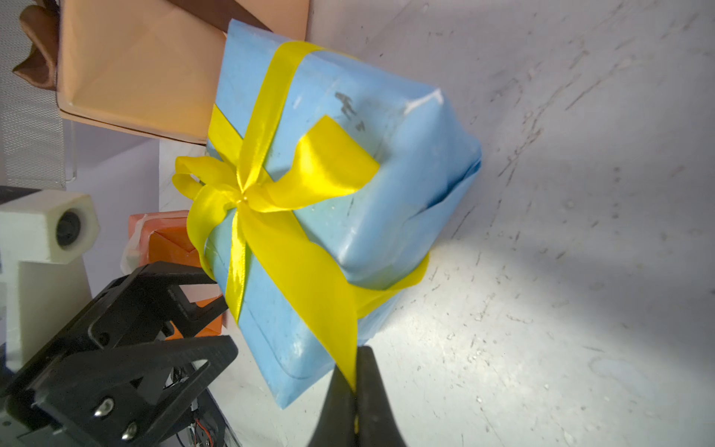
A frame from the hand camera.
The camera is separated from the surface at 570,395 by 4 in.
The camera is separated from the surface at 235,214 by 5 in.
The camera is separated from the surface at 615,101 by 4 in.
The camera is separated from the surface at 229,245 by 5 in.
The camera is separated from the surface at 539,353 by 5 in.
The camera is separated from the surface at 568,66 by 4 in.
